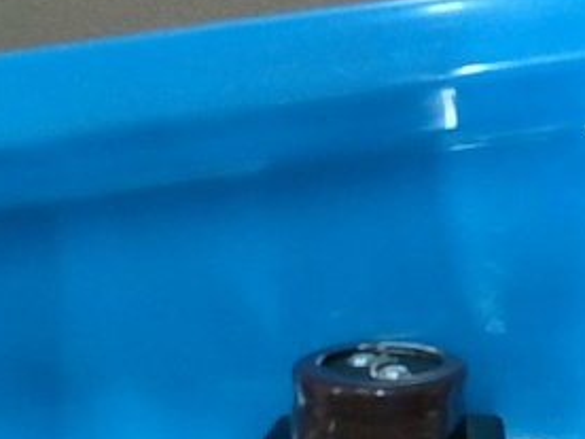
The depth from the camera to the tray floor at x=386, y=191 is 15.3 cm.
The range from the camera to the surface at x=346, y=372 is 14.1 cm.
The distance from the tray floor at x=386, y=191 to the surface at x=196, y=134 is 3.8 cm.
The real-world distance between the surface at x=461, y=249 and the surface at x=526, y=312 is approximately 1.8 cm.
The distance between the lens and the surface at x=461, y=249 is 15.3 cm.
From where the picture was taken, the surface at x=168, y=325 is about 16.1 cm away.
